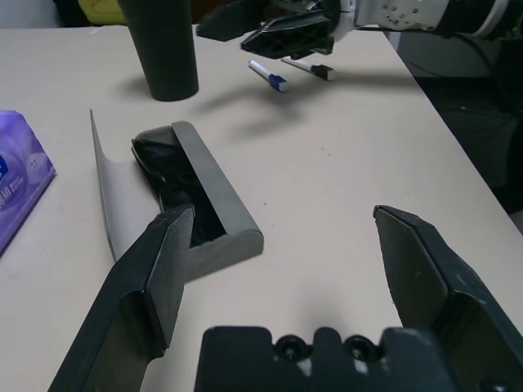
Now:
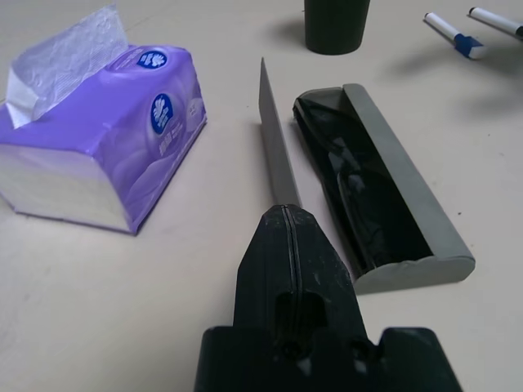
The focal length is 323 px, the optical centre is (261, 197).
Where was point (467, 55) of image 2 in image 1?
[278, 89]
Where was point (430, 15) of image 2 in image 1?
[252, 62]
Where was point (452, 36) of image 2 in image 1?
[267, 76]
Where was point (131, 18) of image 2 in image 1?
out of view
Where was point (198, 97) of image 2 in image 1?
[40, 152]
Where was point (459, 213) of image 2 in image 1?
[264, 203]
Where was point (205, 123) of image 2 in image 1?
[54, 175]
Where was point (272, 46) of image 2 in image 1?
[121, 100]
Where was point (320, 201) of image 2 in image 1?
hidden
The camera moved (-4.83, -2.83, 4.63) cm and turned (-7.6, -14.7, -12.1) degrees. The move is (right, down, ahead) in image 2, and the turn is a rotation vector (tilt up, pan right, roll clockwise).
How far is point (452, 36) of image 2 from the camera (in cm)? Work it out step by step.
Same point in image 1: (267, 76)
Lens distortion: small
Without the rotation = (267, 76) rotated by (7.6, 14.7, 12.1) degrees = (389, 30)
Parallax in x = 389 - 452 = -63 px
Pixels from centre = 389 - 261 = 128 px
Depth = (focal length * move right - pixels from centre * move ahead) / parallax = (323 * (-4.83) - 128 * 4.63) / (-63) = (-1560.09 - 592.64) / (-63) = -2152.73 / (-63) = 34.2 cm
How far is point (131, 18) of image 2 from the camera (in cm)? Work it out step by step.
Same point in image 1: out of view, so can't triangulate
Estimated depth ≈ 47.0 cm
